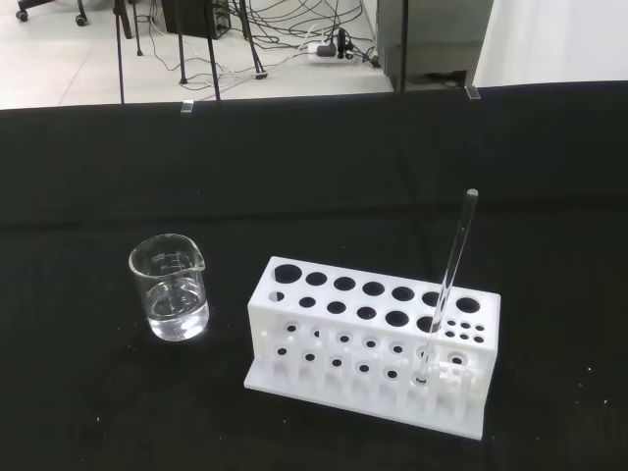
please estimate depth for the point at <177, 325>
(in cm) 63.1 cm
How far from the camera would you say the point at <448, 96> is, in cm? 105.0 cm
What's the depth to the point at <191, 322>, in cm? 63.9 cm
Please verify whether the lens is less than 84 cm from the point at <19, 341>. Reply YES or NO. YES
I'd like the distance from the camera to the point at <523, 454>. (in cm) 53.8 cm
